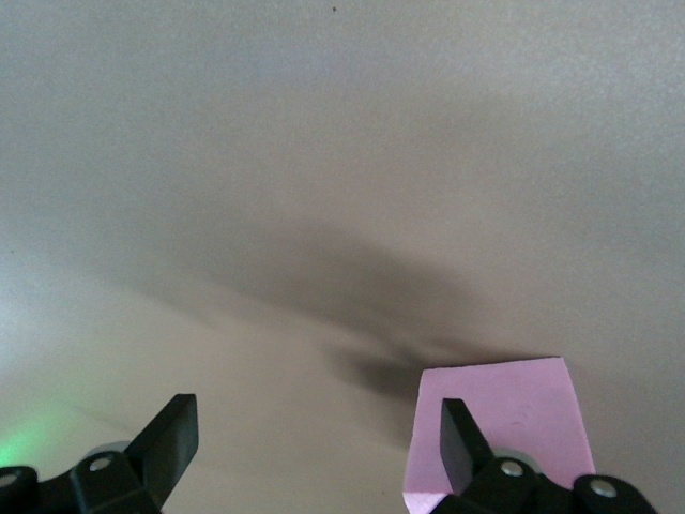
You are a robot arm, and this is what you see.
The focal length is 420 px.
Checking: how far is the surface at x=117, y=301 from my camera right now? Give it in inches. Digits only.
8.7

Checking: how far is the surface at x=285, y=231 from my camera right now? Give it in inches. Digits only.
6.8

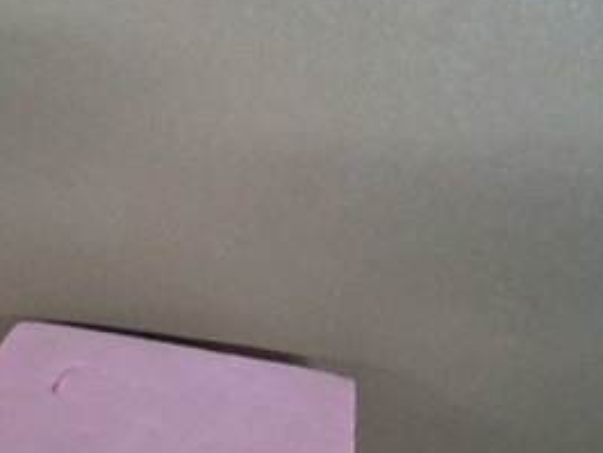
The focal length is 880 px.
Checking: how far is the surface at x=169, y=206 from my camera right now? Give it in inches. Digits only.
6.4

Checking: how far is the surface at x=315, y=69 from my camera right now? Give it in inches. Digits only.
6.3

